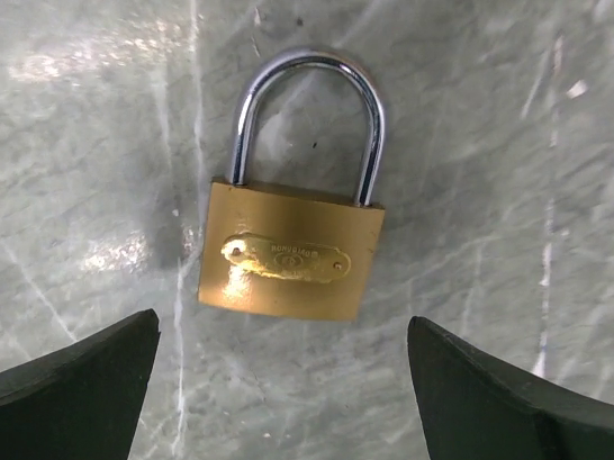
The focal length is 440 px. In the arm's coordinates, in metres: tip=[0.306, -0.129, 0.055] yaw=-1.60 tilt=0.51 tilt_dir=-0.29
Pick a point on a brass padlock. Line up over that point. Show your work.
Brass padlock: at (287, 250)
Spot straight below the gripper: (276, 291)
Gap right in the picture: about 0.004 m
Gap up in the picture: about 0.018 m
Picture right, in the arm's axes = (cos(yaw), sin(yaw)) = (cos(-1.60), sin(-1.60)) = (-0.029, -1.000)
Picture up, in the arm's axes = (-sin(yaw), cos(yaw)) = (1.000, -0.029)
Move = gap right * picture right + gap up * picture up = 0.004 * (-0.029, -1.000) + 0.018 * (1.000, -0.029) = (0.018, -0.005) m
New position = tip + move = (0.306, -0.129) + (0.018, -0.005) = (0.324, -0.134) m
Length of the move = sqrt(0.018^2 + (-0.005)^2) = 0.019 m
Lined up before the move (within 0.02 m)? 0.019 < 0.02, so yes
